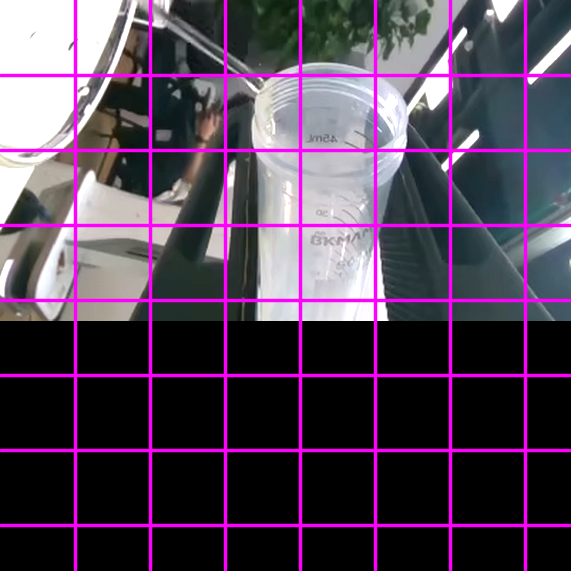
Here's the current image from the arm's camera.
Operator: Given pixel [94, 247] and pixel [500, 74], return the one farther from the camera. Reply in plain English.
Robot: For pixel [94, 247] versus pixel [500, 74], the deeper object is pixel [500, 74].
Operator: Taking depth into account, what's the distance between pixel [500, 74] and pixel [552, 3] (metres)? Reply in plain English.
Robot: Measured in 3D, the distance from pixel [500, 74] to pixel [552, 3] is 0.82 metres.
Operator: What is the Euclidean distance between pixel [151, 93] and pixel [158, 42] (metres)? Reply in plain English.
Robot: The segment joining pixel [151, 93] and pixel [158, 42] has a length of 0.25 metres.
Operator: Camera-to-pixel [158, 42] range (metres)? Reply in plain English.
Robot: Measured from the camera, pixel [158, 42] is 1.83 metres away.
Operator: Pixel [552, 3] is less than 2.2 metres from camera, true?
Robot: no
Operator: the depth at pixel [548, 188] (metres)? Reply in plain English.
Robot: Relative to the camera, pixel [548, 188] sits at a depth of 3.89 metres.
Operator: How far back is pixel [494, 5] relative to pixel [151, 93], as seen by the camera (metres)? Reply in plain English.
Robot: Pixel [494, 5] is more remote from the camera than pixel [151, 93] by 3.03 metres.
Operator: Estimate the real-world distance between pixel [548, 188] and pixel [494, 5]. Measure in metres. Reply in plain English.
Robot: The actual distance between pixel [548, 188] and pixel [494, 5] is close to 2.24 metres.
